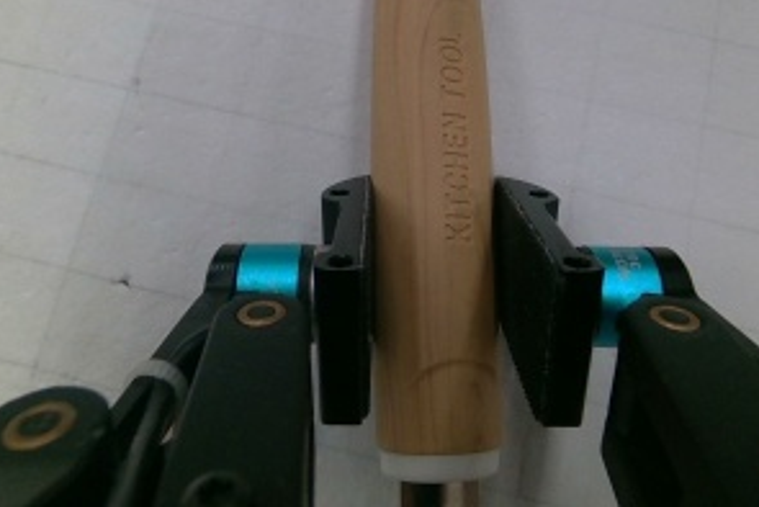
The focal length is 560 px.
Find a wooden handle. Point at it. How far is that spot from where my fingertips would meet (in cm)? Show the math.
Where the fingertips would meet: pixel (431, 229), depth ≈ 11.2 cm
Wooden handle: pixel (438, 395), depth ≈ 7.9 cm
Ahead = object depth - fingertip depth = 7.9 - 11.2 = -3.3 cm
Right of the fingertips ≈ -0.2 cm
Down from the fingertips ≈ 2.2 cm
Straight-line distance = √(ahead² + right² + down²) = √((-3.3)² + (-0.2)² + 2.2²) = 4.0 cm
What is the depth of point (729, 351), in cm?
6.1
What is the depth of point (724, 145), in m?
0.11
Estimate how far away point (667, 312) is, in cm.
6.8
